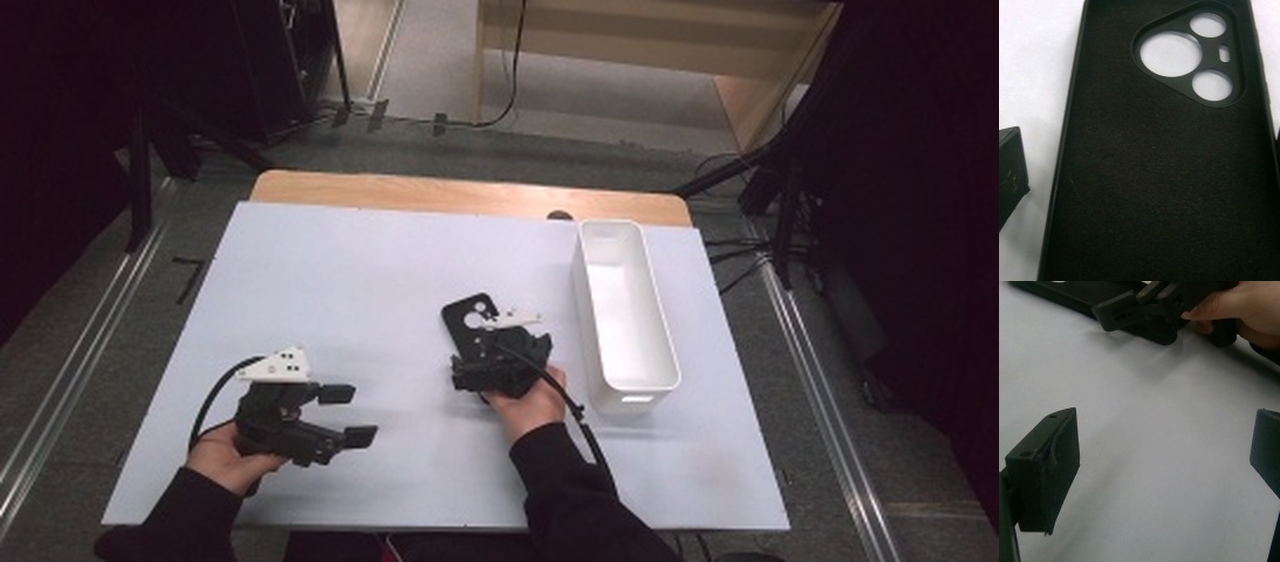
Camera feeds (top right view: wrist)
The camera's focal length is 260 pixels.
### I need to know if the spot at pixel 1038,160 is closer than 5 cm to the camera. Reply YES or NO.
NO.

